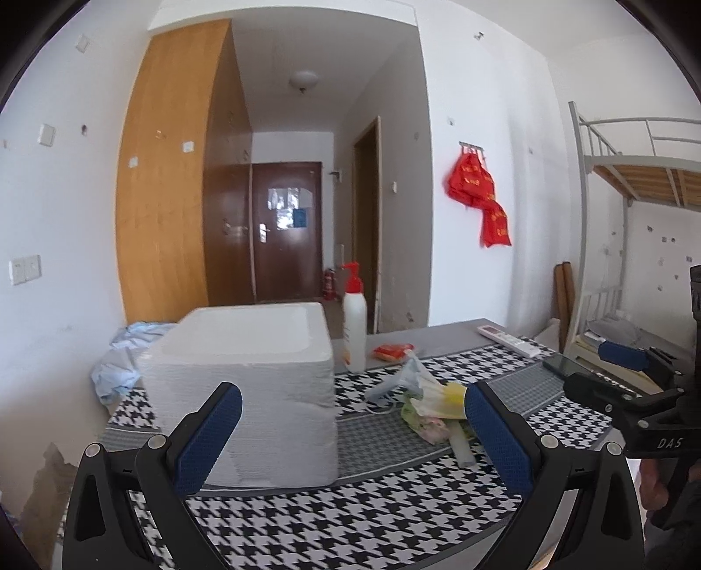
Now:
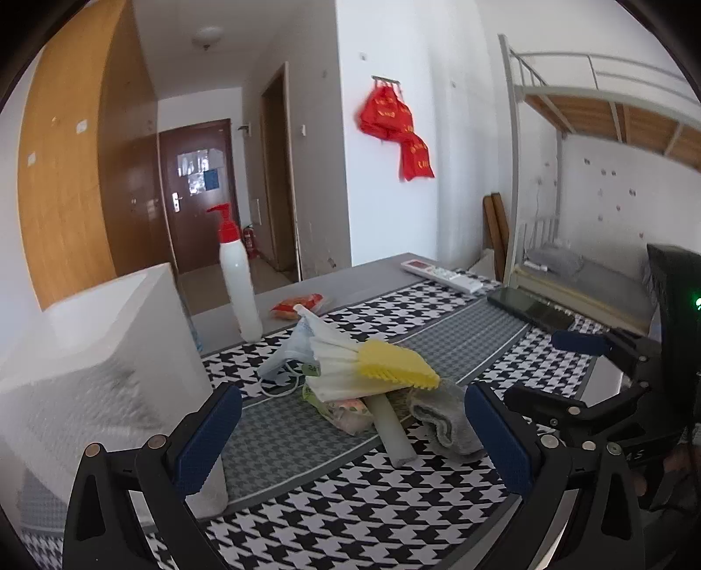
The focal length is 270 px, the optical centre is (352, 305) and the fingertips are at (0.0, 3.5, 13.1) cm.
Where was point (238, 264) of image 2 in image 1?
[360, 311]
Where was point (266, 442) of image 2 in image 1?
[369, 442]
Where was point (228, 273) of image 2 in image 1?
[349, 316]
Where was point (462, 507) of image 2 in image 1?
[501, 499]
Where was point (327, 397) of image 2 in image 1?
[425, 413]
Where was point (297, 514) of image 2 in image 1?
[388, 490]
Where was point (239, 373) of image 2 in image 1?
[346, 394]
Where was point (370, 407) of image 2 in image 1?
[448, 426]
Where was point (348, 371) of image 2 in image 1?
[440, 399]
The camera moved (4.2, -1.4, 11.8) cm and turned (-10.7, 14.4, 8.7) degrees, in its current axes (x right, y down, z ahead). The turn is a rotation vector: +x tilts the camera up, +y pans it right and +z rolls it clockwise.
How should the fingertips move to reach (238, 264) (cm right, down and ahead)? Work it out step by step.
In image 1: (360, 311)
Lens distortion: too large to triangulate
Estimated depth ≈ 32.9 cm
Right of the camera ≈ -14.9 cm
Down from the camera ≈ -5.3 cm
Offset = (right, down, depth) − fingertips = (-14.9, -5.3, 32.9) − (0.0, 3.5, 13.1) = (-14.9, -8.8, 19.8) cm
If I closed now, would that point be between the fingertips? no
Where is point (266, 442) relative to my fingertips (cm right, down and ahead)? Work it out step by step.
In image 1: (369, 442)
Lens distortion: large, but it mostly cancels out here
Without the rotation = (369, 442) rotated by (10.7, -14.4, -8.7) degrees = (318, 385)
Parallax in y = 385 − 442 = -57 px
Pixels from centre = 385 − 305 = 80 px
Depth = (focal length × move down − pixels from centre × move ahead) ÷ parallax = (270 × (-1.4) − 80 × 11.8) ÷ (-57) = (-378 − 944) ÷ (-57) = -1322 ÷ (-57) = 23.2 cm
Right of the camera ≈ -8.4 cm
Down from the camera ≈ 13.4 cm
Offset = (right, down, depth) − fingertips = (-8.4, 13.4, 23.2) − (0.0, 3.5, 13.1) = (-8.4, 9.9, 10.1) cm
If I closed now, would that point be between the fingertips? no
